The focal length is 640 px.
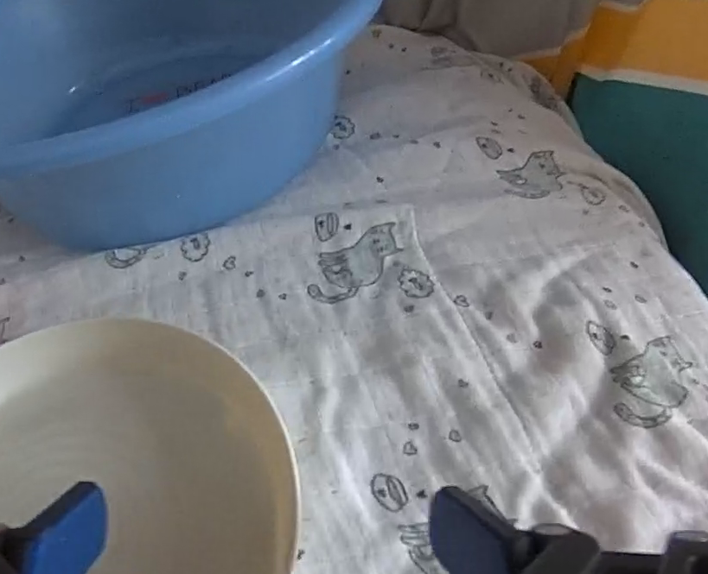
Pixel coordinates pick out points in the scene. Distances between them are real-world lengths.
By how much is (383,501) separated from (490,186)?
170mm

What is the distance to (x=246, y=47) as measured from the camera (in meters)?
0.415

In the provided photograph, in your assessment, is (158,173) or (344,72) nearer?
(158,173)

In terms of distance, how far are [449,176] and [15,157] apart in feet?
0.656

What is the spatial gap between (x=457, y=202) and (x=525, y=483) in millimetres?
146

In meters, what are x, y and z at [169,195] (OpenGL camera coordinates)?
(-0.080, 0.041, -0.272)

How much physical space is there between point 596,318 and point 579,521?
0.089 m

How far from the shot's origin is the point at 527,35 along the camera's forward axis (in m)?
0.431

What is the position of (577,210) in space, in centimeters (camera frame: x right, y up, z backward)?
(10.8, 3.8, -29.6)

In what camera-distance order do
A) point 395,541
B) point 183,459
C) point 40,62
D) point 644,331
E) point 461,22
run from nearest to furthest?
point 395,541
point 183,459
point 644,331
point 40,62
point 461,22

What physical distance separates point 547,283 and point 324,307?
3.70 inches

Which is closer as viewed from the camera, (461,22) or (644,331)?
(644,331)

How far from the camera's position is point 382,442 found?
8.51 inches

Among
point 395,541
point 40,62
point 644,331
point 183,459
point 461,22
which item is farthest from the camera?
point 461,22

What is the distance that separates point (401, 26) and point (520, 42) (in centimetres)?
8.8

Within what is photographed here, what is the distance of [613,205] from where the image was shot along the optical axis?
0.987 feet

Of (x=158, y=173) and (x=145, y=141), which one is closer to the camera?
(x=145, y=141)

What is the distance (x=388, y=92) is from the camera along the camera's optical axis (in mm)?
374

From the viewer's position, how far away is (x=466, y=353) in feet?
0.785

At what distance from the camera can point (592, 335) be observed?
239 mm

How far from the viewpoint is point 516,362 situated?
233 mm

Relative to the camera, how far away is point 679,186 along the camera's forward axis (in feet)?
1.072

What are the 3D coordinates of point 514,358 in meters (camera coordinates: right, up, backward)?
(0.061, -0.026, -0.235)
